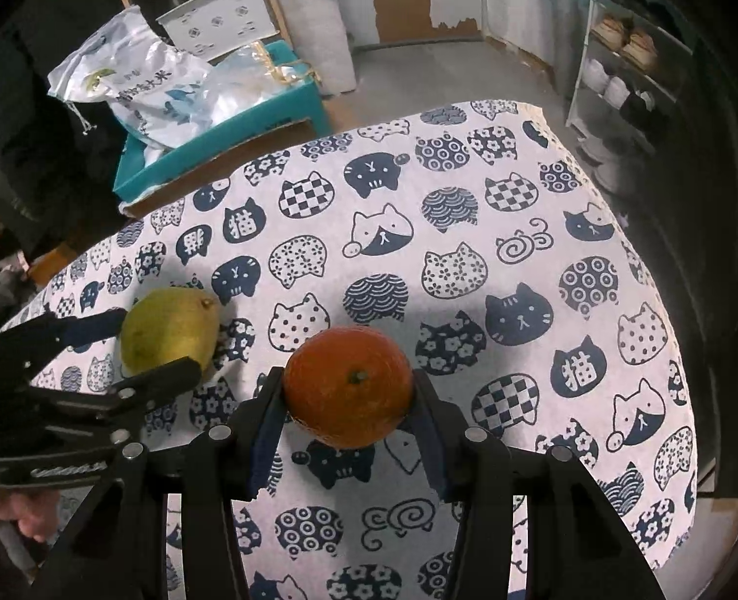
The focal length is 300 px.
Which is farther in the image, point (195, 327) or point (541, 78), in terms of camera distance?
point (541, 78)

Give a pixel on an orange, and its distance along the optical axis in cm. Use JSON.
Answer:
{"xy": [348, 386], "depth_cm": 9.0}

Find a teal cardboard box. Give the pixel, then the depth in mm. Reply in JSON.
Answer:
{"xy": [213, 135], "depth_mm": 331}

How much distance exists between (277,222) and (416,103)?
89.9 cm

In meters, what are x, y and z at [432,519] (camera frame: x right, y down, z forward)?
(0.037, 0.117, 0.129)

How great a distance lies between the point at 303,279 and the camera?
7.87 inches

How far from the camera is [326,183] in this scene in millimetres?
205

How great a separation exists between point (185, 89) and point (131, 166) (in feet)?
0.541

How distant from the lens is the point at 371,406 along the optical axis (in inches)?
3.58

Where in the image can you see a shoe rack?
[625,57]

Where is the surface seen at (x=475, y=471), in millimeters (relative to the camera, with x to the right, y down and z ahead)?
(27, 43, 64)

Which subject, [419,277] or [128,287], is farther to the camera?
[128,287]

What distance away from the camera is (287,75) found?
32.0 centimetres

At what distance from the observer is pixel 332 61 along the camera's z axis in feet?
2.567

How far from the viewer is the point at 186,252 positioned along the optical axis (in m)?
0.216

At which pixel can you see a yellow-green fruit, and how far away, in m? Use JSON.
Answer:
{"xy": [169, 329], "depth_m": 0.148}

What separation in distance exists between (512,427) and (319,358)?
0.381ft

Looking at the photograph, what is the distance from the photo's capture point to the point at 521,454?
0.072 meters

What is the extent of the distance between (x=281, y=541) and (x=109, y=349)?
0.220m

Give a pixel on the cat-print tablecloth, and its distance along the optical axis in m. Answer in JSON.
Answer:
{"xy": [458, 229], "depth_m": 0.193}

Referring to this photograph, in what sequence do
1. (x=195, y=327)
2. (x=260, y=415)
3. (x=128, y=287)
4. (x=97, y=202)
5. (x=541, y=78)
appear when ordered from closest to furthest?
(x=260, y=415) → (x=195, y=327) → (x=128, y=287) → (x=97, y=202) → (x=541, y=78)

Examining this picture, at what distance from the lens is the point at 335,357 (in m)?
0.095
